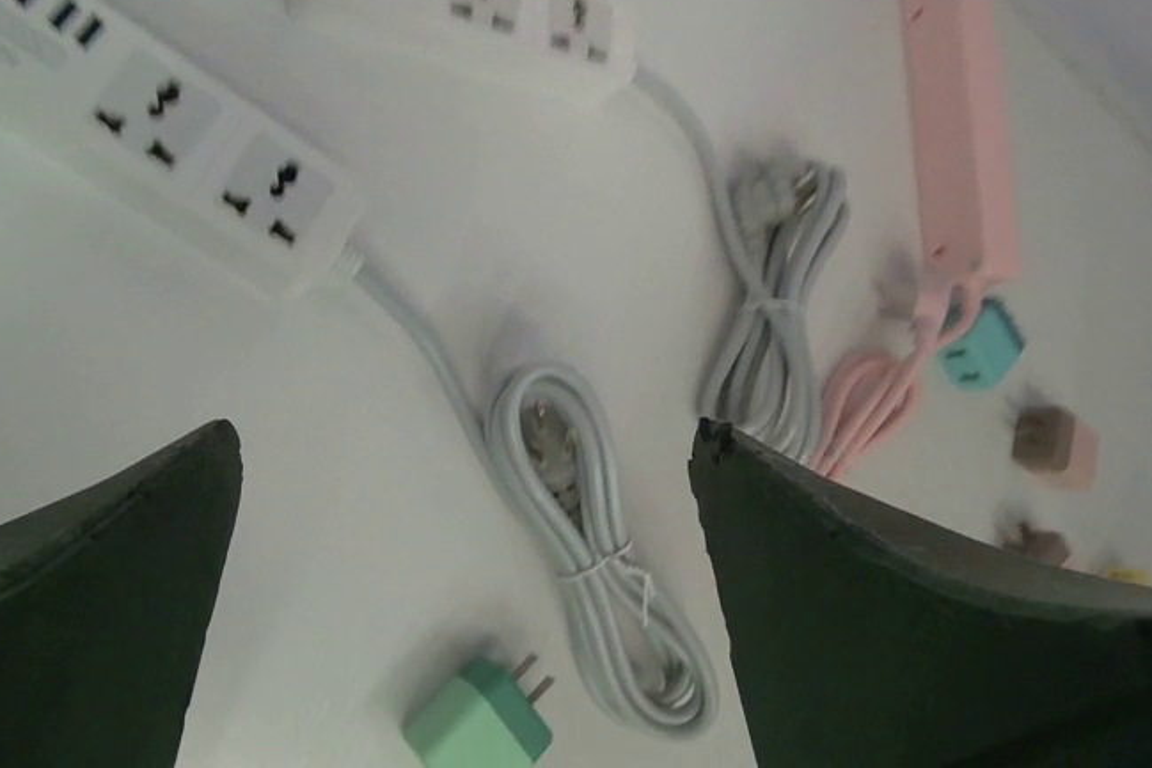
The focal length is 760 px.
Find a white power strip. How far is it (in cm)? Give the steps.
Pixel: (47, 59)
Edges: (92, 175), (175, 51)
Span in the image = √((175 − 92)² + (175 − 51)²) = 149 px
Actual span ≈ 5.4 cm
Distance = focal length × actual span ÷ span in the image = 760 × 5.4 ÷ 149 = 27.5 cm
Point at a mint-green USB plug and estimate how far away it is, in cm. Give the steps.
Pixel: (476, 728)
Edges: (418, 712), (536, 712)
Span in the image = 536 − 418 = 118 px
Actual span ≈ 4.7 cm
Distance = focal length × actual span ÷ span in the image = 760 × 4.7 ÷ 118 = 30.3 cm
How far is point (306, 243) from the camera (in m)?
0.287
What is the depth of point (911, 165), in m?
0.486
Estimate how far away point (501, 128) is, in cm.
35.9
